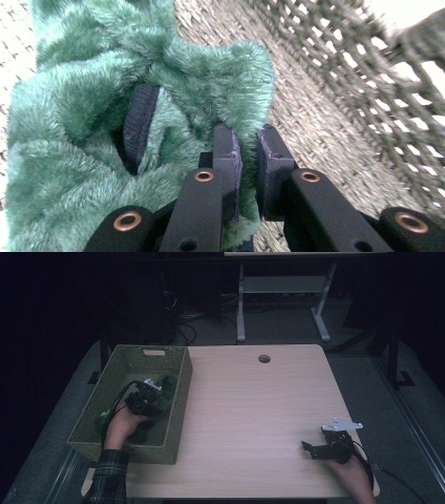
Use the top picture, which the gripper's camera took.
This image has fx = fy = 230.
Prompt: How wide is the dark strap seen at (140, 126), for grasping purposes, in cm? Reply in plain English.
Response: To fit around the dark strap seen at (140, 126), the fingers should spread 1.2 cm.

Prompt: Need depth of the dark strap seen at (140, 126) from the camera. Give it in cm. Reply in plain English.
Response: The image puts the dark strap seen at (140, 126) at a depth of 11.2 cm.

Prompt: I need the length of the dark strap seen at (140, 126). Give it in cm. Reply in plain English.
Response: The longest measurement of the dark strap seen at (140, 126) is around 4.3 cm.

